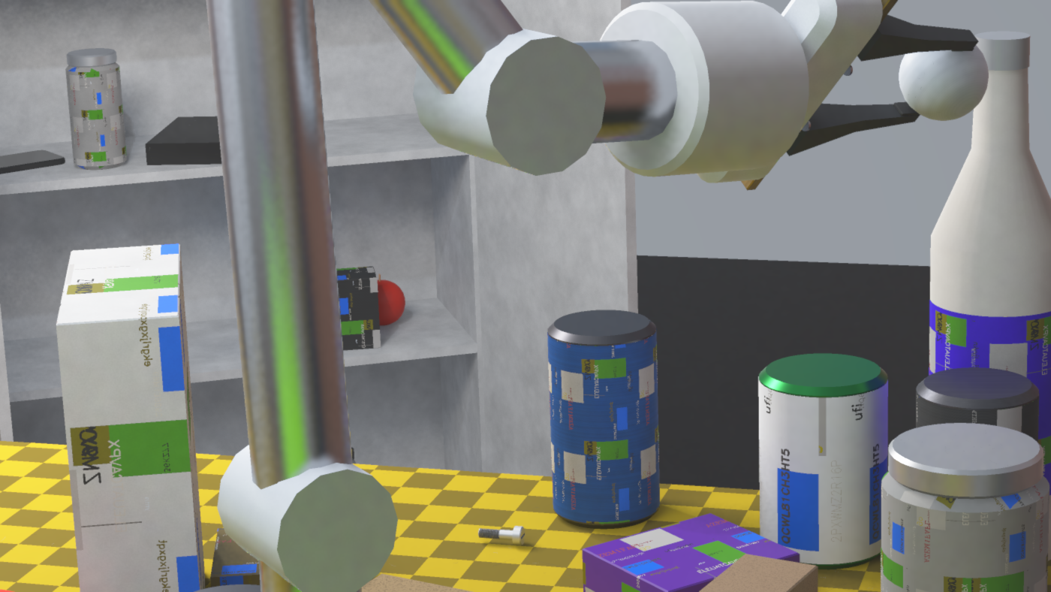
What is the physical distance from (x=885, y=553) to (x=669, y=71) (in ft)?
1.19

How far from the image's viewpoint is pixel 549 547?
140.3 centimetres

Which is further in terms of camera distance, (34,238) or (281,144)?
(34,238)

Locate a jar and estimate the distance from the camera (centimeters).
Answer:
(965, 511), 114.7 centimeters

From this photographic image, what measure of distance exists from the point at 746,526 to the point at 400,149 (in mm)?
1718

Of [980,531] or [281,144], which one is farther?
[980,531]

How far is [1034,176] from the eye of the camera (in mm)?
1310

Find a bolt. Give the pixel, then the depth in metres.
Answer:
[504,534], 1.407 metres

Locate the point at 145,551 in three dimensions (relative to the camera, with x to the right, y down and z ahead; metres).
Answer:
(-0.196, 0.131, 1.213)

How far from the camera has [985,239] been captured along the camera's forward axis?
130.0 centimetres

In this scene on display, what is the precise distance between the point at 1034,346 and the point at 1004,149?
0.366 ft

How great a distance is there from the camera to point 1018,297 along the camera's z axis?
1303 mm

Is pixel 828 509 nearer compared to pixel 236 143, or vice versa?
pixel 236 143

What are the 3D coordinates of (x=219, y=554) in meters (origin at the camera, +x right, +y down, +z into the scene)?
(-0.173, 0.146, 1.329)

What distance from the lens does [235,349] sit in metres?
3.18

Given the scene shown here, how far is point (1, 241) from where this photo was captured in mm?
3224

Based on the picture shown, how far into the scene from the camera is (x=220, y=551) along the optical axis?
133.3 cm

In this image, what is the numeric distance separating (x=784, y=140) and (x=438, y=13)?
0.559ft

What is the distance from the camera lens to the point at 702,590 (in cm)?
122.4
